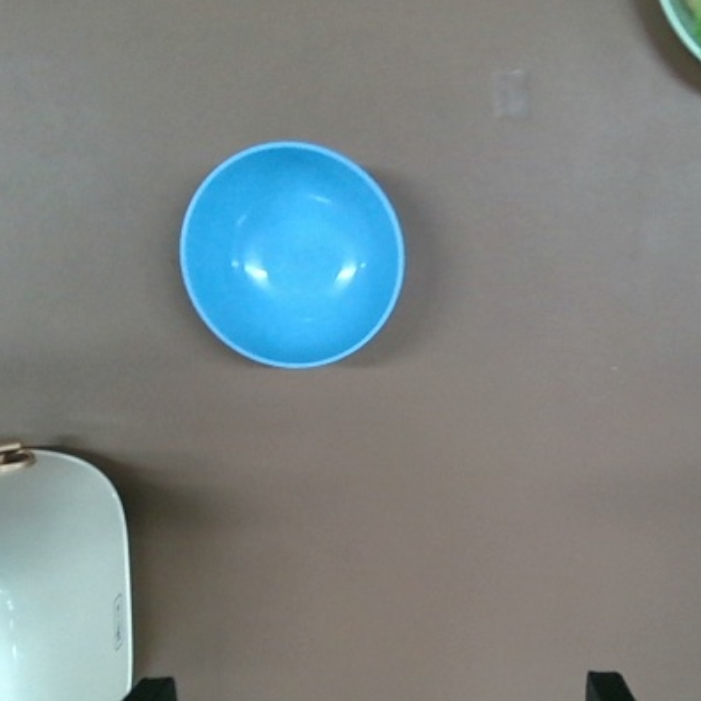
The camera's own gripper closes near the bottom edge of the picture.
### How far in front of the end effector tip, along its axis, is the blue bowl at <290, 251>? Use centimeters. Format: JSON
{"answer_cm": 31.5}

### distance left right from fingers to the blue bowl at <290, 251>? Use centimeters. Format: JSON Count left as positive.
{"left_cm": 8.3}

